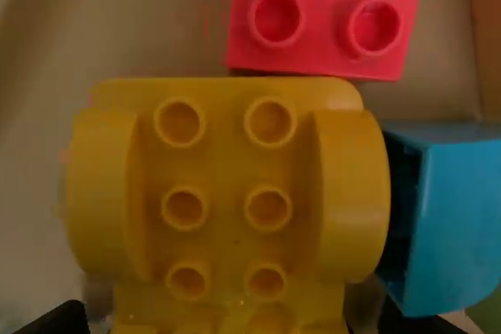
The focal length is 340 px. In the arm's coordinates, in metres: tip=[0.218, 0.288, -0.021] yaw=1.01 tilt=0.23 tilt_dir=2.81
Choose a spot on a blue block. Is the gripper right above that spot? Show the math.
Blue block: at (454, 217)
Going straight down, the gripper lands at: (234, 316)
Gap right in the image ≈ 0.040 m
Gap up in the image ≈ 0.037 m
Image right, in the arm's axes = (cos(yaw), sin(yaw)) = (cos(1.01), sin(1.01)) = (0.532, 0.847)
Image up, in the arm's axes = (-sin(yaw), cos(yaw)) = (-0.847, 0.532)
Move = gap right * image right + gap up * image up = 0.040 * (0.532, 0.847) + 0.037 * (-0.847, 0.532) = (-0.010, 0.054) m
Goal = tip + move = (0.218, 0.288) + (-0.010, 0.054) = (0.208, 0.342) m
Length of the move = sqrt((-0.010)^2 + 0.054^2) = 0.055 m
Lined up (within 0.02 m)? 0.055 >= 0.02, so no
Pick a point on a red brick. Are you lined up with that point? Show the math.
Red brick: at (324, 28)
Going straight down, the gripper lands at: (234, 316)
Gap right in the image ≈ 0.017 m
Gap up in the image ≈ 0.071 m
Image right, in the arm's axes = (cos(yaw), sin(yaw)) = (cos(1.01), sin(1.01)) = (0.532, 0.847)
Image up, in the arm's axes = (-sin(yaw), cos(yaw)) = (-0.847, 0.532)
Move = gap right * image right + gap up * image up = 0.017 * (0.532, 0.847) + 0.071 * (-0.847, 0.532) = (-0.051, 0.052) m
Goal = tip + move = (0.218, 0.288) + (-0.051, 0.052) = (0.167, 0.340) m
Length of the move = sqrt((-0.051)^2 + 0.052^2) = 0.073 m
Lined up (within 0.02 m)? 0.073 >= 0.02, so no
